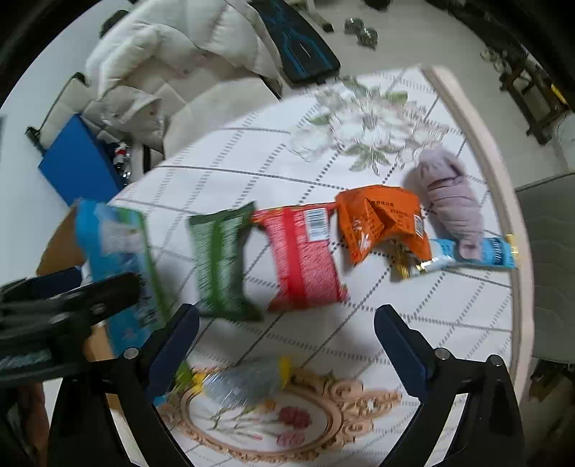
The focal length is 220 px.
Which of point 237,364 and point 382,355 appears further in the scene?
point 237,364

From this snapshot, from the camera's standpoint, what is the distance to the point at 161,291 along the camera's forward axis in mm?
250

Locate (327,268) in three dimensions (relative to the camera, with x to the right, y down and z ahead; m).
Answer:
(0.036, 0.021, 0.187)

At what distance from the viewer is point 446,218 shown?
16.3 centimetres

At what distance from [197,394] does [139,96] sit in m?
0.756

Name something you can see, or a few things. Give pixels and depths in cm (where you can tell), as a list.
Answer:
- light-blue tube [495, 252]
- red pack [304, 257]: 18.6 cm
- chair [206, 111]: 59.1 cm
- orange pack [381, 223]: 16.0 cm
- silver pouch [244, 386]: 21.8 cm
- green pack [221, 264]: 19.0 cm

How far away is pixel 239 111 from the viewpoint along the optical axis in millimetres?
567

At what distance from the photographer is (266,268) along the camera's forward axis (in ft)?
0.747

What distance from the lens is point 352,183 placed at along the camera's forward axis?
0.211 metres

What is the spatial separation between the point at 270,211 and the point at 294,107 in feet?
0.440

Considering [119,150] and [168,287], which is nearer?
[168,287]

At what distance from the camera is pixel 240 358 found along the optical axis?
232 mm

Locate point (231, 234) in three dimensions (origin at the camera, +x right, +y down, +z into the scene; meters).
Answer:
(-0.049, -0.009, 0.197)

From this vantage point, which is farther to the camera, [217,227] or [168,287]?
[168,287]

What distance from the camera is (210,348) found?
0.241 metres

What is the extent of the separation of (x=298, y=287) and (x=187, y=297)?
0.484ft

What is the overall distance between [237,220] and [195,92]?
671 mm

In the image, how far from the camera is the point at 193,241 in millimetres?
201
